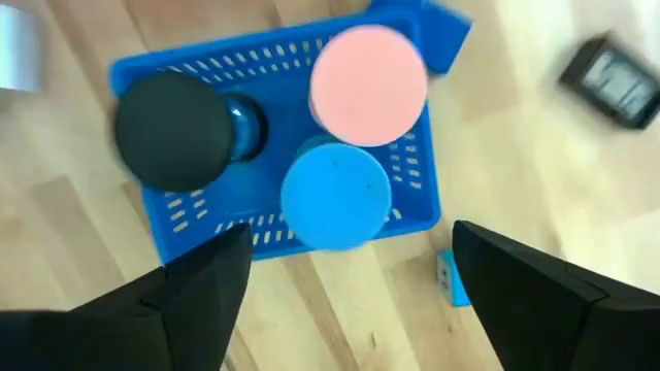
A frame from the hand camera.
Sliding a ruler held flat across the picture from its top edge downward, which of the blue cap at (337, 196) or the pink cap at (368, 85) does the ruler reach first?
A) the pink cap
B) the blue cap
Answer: A
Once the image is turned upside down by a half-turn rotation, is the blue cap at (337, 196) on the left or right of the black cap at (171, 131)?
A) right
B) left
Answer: B
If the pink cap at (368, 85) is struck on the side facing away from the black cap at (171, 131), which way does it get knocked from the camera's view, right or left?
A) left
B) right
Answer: A
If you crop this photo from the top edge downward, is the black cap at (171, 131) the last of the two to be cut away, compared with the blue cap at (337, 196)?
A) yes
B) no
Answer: B
